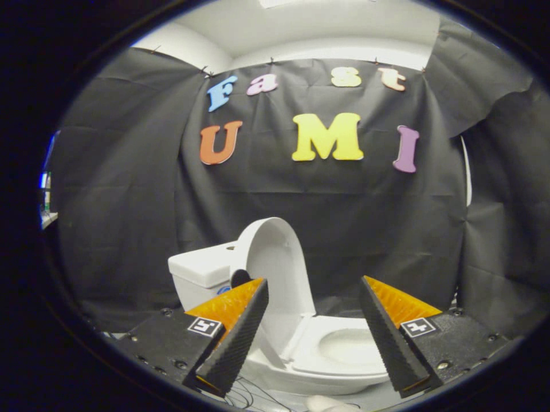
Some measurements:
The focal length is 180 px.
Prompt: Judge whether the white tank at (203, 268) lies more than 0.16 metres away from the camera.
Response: yes

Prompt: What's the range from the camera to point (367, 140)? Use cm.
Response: 86.7 centimetres

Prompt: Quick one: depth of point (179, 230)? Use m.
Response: 1.170 metres

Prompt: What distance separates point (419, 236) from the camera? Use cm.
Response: 77.1 centimetres

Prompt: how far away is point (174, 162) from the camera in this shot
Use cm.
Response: 109.3 centimetres

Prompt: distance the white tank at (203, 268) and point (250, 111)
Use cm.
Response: 113.8 centimetres

